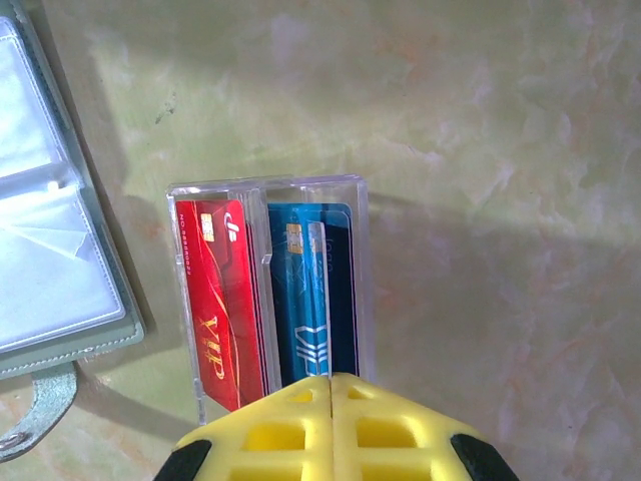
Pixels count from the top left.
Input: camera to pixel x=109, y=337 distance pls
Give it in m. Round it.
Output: 0.18 meters.
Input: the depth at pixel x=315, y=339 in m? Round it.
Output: 0.13 meters.
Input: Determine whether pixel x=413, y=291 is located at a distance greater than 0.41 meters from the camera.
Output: No.
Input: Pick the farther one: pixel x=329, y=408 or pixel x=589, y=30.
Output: Pixel x=589, y=30.
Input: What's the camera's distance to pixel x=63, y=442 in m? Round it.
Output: 0.20 meters.
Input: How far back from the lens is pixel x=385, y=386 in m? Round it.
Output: 0.20 meters.
